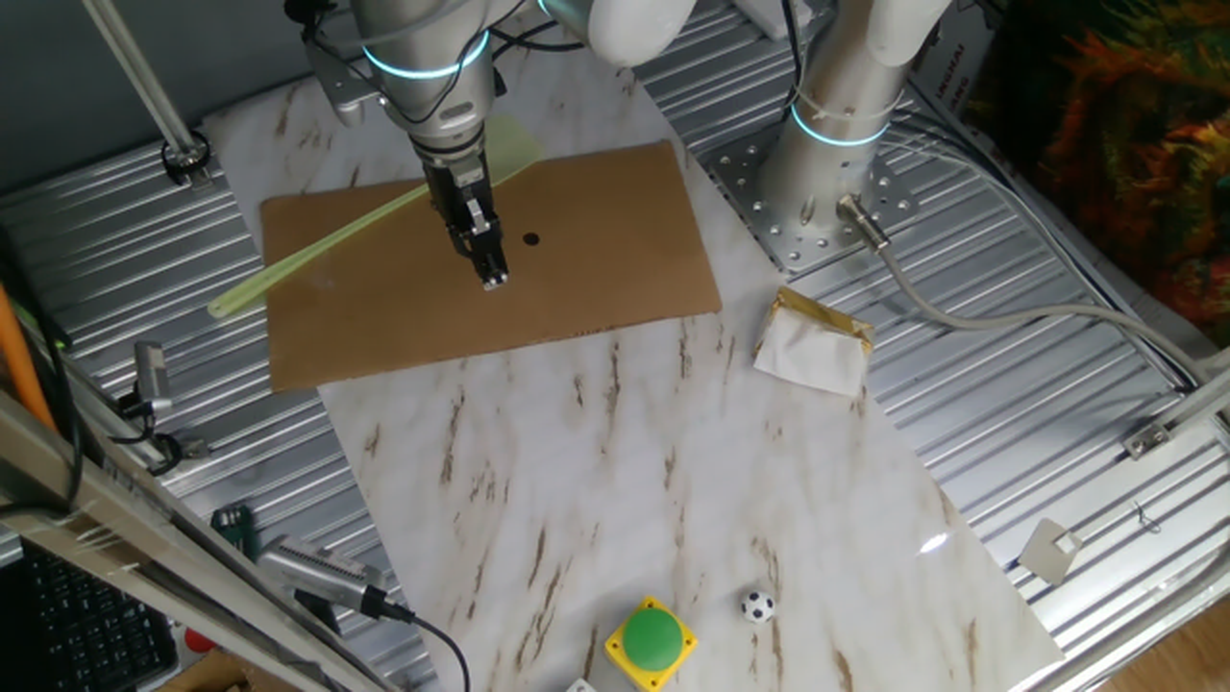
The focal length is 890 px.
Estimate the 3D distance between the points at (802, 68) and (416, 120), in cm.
52.0
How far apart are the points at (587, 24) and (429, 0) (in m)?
0.112
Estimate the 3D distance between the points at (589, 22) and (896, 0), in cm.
40.4
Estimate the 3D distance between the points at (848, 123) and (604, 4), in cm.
52.6
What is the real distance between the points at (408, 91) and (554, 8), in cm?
13.9
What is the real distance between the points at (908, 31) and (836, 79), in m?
0.097
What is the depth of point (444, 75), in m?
0.699
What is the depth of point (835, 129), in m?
1.069
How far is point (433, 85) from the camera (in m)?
0.698
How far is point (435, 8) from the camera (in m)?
0.635
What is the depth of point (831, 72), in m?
1.005
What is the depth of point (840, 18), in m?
0.952
